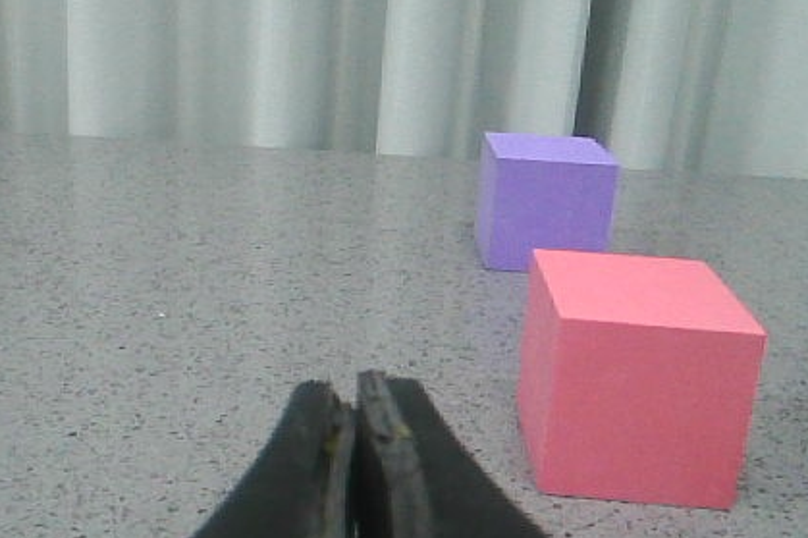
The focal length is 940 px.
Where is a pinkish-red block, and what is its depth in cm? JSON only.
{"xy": [641, 344], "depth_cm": 28.1}
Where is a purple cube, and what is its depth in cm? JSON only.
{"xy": [546, 186], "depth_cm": 47.3}
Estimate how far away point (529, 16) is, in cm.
70.1
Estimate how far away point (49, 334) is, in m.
0.386
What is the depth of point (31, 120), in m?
0.745
